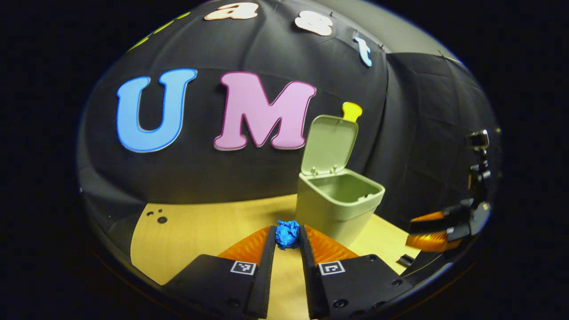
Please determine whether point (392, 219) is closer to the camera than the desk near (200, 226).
No
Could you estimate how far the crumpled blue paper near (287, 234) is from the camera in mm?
124 mm
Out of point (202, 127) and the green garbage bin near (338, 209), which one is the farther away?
Point (202, 127)
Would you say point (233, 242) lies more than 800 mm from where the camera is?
No
